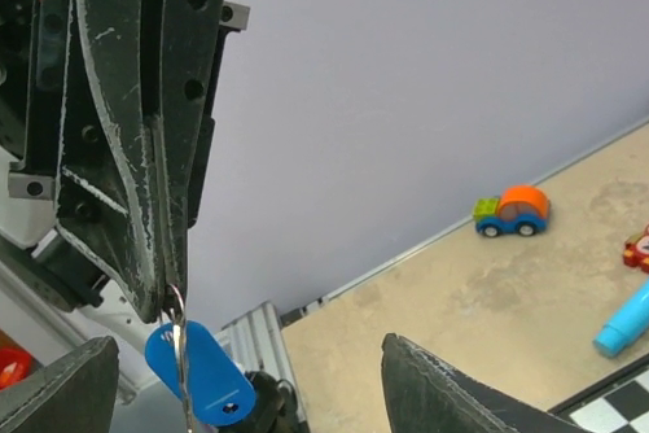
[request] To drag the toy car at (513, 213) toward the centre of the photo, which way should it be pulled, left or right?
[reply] left
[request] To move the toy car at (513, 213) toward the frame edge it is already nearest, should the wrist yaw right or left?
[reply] left
